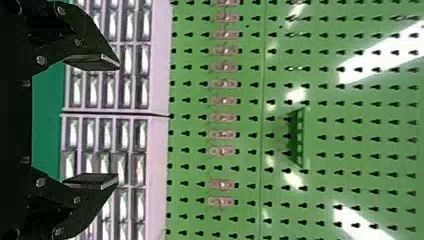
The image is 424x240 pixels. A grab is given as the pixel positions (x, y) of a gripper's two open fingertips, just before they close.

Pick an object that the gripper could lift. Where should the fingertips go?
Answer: [[290, 142], [314, 140]]

